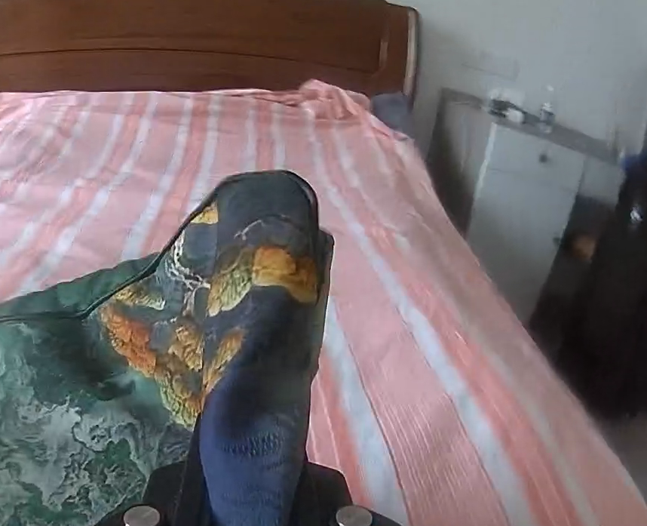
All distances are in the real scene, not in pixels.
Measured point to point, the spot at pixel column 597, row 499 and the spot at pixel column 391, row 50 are 1.59 metres apart.
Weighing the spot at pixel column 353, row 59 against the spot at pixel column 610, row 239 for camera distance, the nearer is the spot at pixel column 610, row 239.
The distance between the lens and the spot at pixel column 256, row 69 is 1.50 metres.
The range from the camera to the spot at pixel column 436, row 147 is 1.80 metres.
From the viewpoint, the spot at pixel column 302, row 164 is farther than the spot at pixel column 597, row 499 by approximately 0.89 metres.
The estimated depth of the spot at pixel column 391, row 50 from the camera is 1.59 metres.
